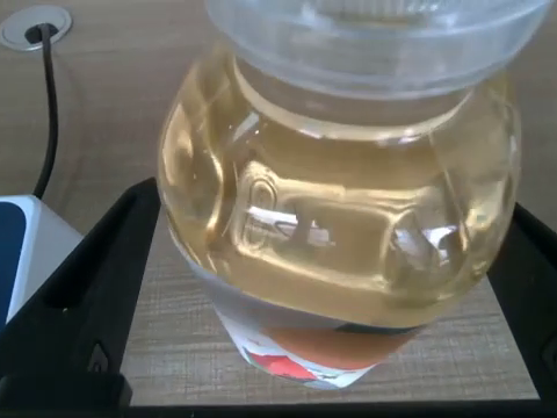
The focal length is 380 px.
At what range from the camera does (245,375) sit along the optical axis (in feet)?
0.566

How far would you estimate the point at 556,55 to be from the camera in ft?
0.892

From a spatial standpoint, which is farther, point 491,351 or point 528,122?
point 528,122

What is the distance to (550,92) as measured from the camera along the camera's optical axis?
25.6 centimetres

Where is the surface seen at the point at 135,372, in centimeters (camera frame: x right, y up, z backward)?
(-6.6, -7.6, -17.5)

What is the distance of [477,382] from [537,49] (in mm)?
243

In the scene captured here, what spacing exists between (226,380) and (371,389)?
0.065 m

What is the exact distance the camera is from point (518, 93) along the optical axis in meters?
0.255

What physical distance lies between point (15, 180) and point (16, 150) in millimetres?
22

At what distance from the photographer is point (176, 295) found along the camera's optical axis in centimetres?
19.0

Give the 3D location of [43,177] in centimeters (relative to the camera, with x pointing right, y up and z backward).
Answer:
(-13.7, 1.9, -22.0)

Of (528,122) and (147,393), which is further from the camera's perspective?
(528,122)

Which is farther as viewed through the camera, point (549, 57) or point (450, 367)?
point (549, 57)

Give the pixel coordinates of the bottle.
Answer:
(335, 232)

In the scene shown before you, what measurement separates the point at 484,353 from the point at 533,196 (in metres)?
0.101

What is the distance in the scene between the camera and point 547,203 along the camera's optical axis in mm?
217

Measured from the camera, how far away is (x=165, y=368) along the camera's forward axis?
0.573 feet

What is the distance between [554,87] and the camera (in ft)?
0.846
